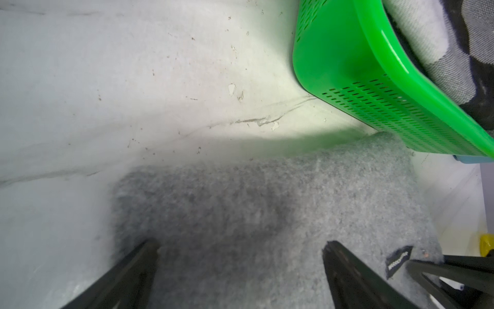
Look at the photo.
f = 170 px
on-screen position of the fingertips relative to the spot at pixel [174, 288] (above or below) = above
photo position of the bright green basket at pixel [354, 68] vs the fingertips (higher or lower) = higher
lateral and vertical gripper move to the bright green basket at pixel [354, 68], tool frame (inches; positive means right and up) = 3.4, 3.2
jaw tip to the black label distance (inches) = 7.8
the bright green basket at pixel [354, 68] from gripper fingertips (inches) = 5.8
